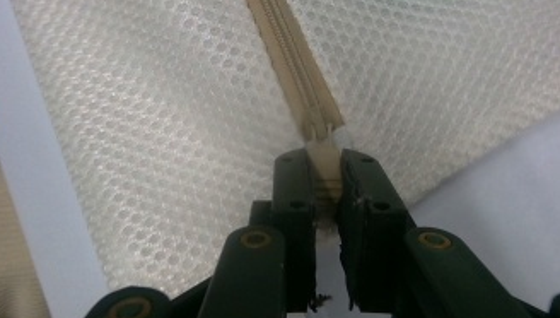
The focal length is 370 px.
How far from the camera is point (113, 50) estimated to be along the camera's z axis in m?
0.144

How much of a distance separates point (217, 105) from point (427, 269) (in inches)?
3.25

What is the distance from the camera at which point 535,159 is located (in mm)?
141

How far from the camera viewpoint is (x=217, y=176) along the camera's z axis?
113 mm

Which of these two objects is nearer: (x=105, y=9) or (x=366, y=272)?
(x=366, y=272)

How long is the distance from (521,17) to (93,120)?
0.169 m

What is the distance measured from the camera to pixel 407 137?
13.8 cm

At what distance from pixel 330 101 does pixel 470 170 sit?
62 mm

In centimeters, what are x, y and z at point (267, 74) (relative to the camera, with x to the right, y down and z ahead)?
(-0.4, -2.8, 12.5)

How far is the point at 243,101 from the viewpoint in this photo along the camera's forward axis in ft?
0.395

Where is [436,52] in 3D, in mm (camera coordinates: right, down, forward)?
(60, -41, 143)

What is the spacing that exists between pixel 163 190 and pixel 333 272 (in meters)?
0.057

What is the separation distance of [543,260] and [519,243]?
1.1cm

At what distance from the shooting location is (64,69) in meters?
0.141

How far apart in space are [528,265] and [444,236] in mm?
91

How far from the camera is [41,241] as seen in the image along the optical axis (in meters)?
0.132

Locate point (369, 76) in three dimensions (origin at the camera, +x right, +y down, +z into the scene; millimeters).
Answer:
(34, -31, 140)

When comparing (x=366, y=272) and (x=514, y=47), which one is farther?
(x=514, y=47)

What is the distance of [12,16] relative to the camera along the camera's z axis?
0.472 feet

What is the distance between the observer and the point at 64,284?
0.117 meters

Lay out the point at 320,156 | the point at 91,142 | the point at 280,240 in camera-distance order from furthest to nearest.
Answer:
the point at 91,142, the point at 320,156, the point at 280,240

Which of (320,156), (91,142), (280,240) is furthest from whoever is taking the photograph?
(91,142)

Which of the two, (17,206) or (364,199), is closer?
(364,199)
